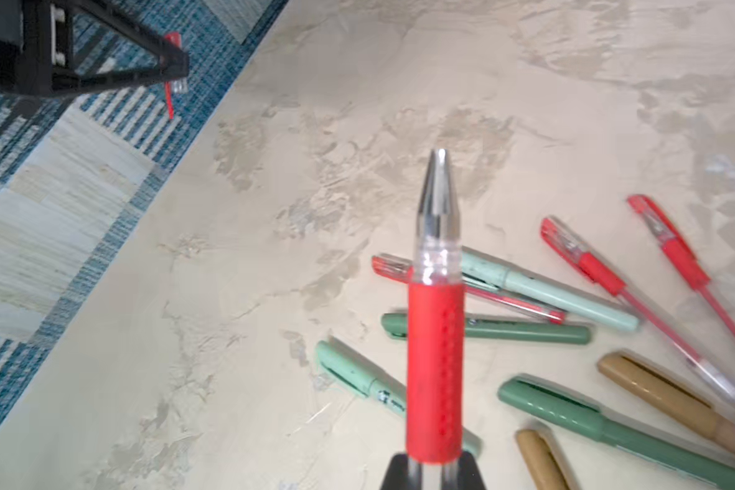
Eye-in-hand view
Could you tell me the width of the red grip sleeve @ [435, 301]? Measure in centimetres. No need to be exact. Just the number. 1
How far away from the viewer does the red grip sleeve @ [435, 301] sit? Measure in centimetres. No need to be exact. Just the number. 9
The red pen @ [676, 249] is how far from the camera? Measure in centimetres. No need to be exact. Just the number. 24
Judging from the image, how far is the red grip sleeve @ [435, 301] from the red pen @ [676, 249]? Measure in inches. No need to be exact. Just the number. 8
